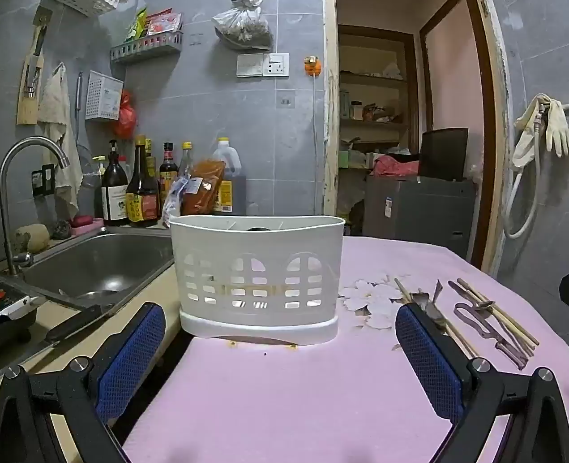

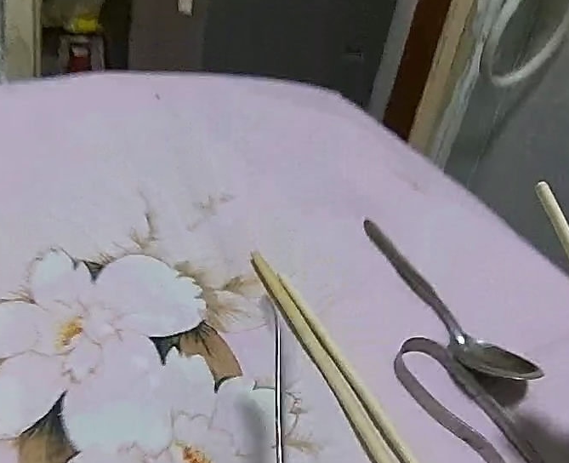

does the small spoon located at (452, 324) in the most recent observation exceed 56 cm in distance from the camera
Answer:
no
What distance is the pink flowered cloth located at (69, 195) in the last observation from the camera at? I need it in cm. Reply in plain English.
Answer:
Approximately 26.5 cm.
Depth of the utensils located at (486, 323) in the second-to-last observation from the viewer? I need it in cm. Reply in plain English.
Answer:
Maybe 28.0 cm.
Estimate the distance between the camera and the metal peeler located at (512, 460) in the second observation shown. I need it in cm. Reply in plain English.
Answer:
Approximately 17.6 cm.
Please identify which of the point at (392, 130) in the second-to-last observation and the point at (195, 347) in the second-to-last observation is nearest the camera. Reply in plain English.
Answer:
It looks like the point at (195, 347) in the second-to-last observation is nearer.
